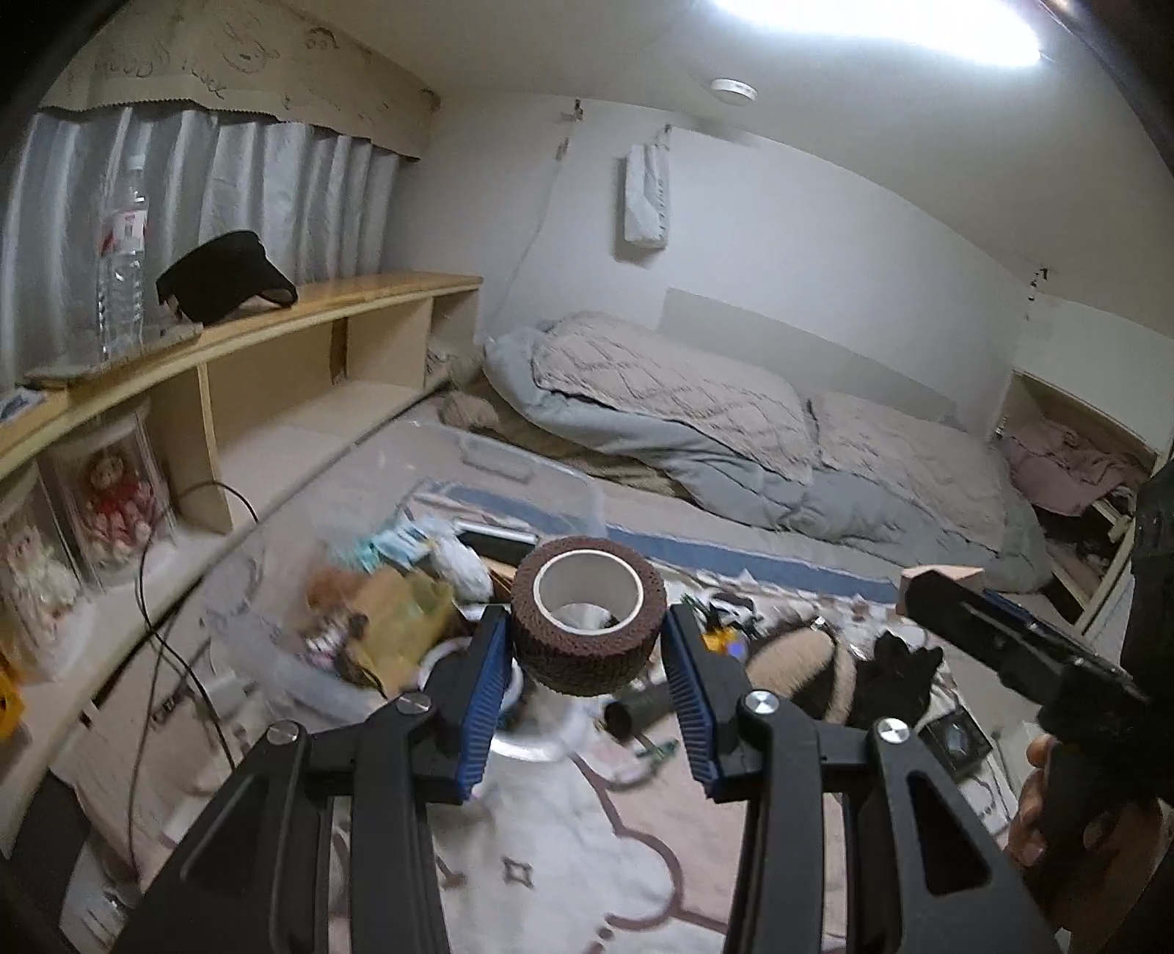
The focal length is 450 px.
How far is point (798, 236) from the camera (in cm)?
107.3
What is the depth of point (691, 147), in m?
0.99
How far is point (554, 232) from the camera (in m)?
1.17
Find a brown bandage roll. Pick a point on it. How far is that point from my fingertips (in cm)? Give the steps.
Where the fingertips would meet: pixel (581, 619), depth ≈ 13.1 cm
Brown bandage roll: pixel (569, 571), depth ≈ 13.2 cm
Ahead = object depth - fingertip depth = 13.2 - 13.1 = 0.1 cm
Right of the fingertips ≈ -0.4 cm
Down from the fingertips ≈ -1.4 cm
Total distance = √(ahead² + right² + down²) = √(0.1² + (-0.4)² + (-1.4)²) = 1.5 cm
